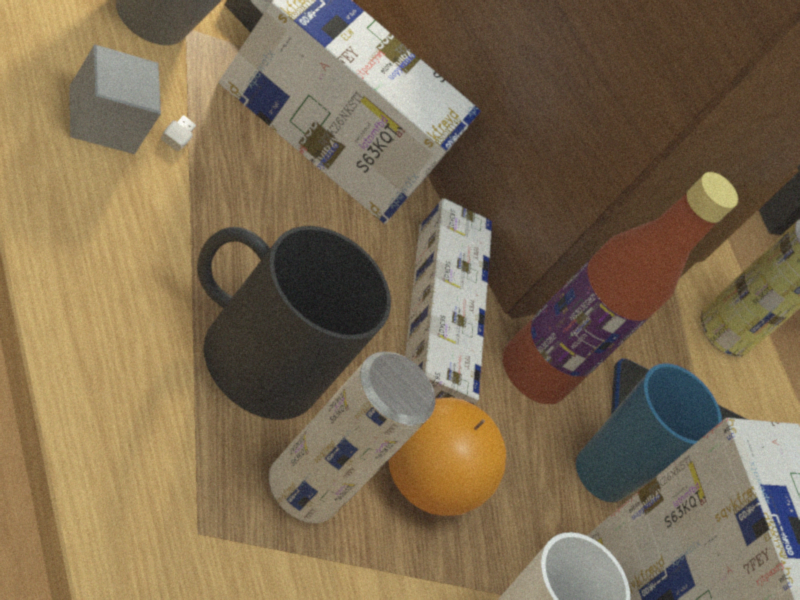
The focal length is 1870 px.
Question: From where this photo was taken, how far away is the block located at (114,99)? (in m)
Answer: About 1.3 m from the camera.

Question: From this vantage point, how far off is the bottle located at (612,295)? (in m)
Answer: Close to 1.3 m.

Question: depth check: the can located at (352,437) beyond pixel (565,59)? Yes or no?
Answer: no

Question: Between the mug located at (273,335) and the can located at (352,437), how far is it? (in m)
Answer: Roughly 0.1 m in a straight line.

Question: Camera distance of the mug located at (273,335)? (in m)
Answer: 1.2 m.

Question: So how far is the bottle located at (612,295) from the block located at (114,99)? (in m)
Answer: They're about 0.4 m apart.

